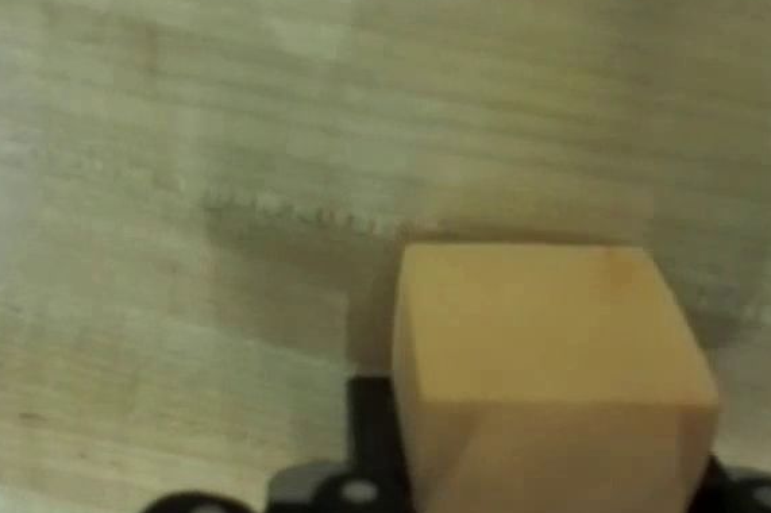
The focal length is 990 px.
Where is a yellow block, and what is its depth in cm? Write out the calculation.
Position in the image: (554, 380)
Endpoints: (408, 456), (705, 462)
Size in the image = √((705 − 408)² + (462 − 456)²) = 297 px
True size ≈ 3.8 cm
Distance = focal length × true size ÷ size in the image = 990 × 3.8 ÷ 297 = 12.7 cm
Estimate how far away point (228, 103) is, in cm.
14.6
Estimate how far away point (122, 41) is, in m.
0.143
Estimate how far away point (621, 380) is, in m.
0.124
